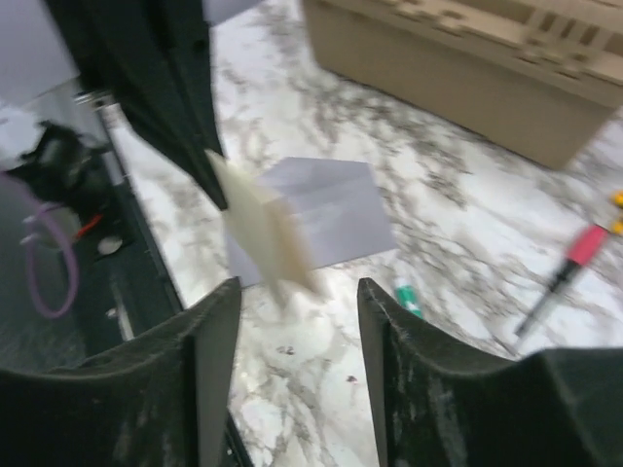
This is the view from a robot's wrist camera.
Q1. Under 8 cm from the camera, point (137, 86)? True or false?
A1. false

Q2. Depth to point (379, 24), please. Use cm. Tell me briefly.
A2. 47 cm or so.

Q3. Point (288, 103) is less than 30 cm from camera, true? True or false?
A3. false

